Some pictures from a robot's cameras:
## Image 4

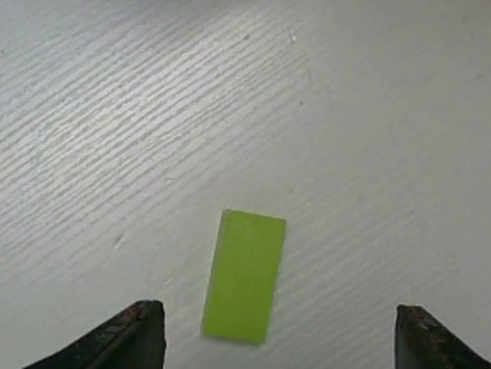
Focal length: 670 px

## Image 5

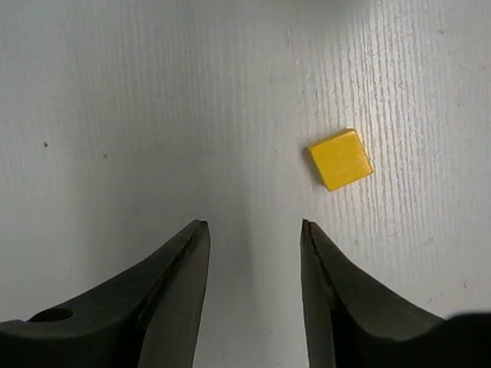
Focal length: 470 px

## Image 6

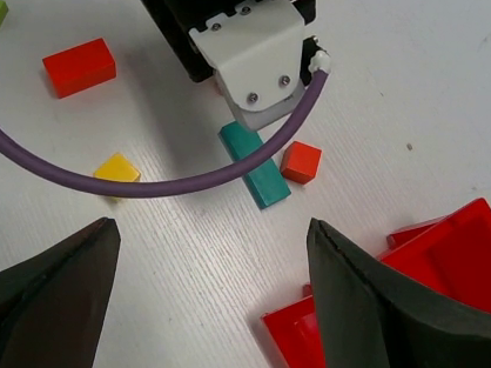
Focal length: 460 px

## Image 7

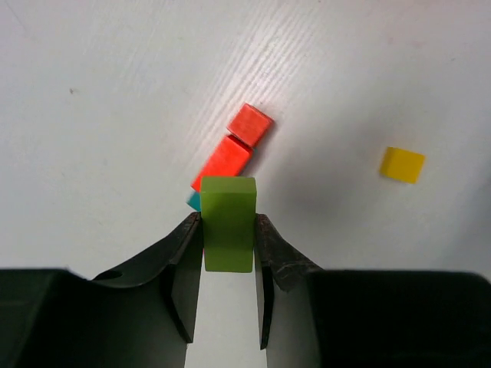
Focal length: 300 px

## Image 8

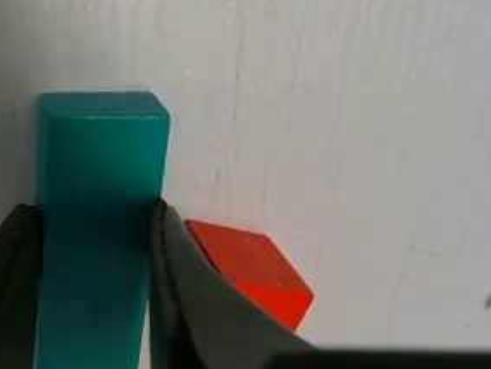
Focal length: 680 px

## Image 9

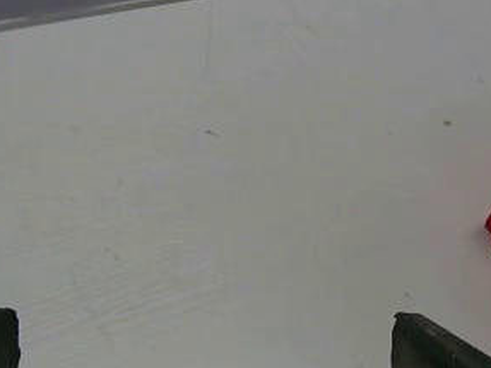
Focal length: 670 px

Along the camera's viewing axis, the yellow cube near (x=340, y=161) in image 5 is 23 centimeters out.
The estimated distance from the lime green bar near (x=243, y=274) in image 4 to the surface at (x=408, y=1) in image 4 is 14 centimeters.
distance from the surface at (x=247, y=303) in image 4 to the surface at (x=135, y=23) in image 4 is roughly 12 centimeters
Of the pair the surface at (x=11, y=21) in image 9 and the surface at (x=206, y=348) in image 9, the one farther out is the surface at (x=11, y=21) in image 9.
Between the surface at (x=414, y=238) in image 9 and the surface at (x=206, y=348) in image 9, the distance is 18 centimeters.
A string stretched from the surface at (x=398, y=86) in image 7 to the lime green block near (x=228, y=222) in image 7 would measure 21 centimeters.
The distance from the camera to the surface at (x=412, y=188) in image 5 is 25 centimeters.
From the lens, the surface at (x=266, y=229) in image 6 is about 38 centimeters away.
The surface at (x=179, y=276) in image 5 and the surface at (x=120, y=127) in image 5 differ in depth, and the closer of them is the surface at (x=179, y=276) in image 5.
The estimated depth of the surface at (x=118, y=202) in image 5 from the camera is 27 centimeters.
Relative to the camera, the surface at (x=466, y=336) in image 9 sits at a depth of 45 centimeters.
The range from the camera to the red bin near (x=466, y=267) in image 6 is 37 centimeters.
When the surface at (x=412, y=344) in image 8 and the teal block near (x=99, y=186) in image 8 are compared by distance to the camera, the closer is the teal block near (x=99, y=186) in image 8.
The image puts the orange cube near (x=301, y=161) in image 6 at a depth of 37 centimeters.
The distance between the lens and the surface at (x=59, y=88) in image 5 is 26 centimeters.
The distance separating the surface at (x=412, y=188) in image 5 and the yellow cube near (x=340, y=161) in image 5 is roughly 5 centimeters.
